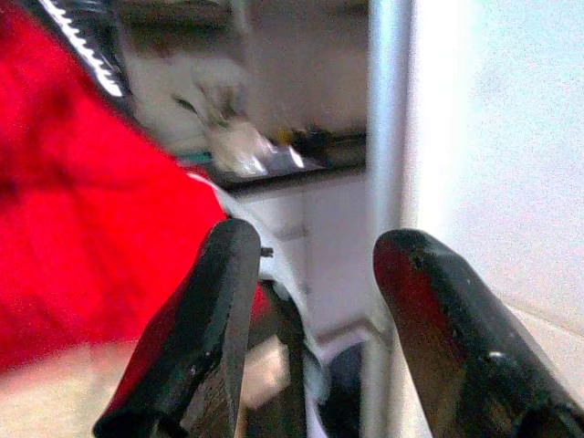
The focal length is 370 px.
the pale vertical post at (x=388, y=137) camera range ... 0.27 m
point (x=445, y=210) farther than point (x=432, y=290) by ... 0.18 m
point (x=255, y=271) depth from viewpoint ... 0.10 m
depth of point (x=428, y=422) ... 0.07 m
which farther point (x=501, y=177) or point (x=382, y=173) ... point (x=382, y=173)
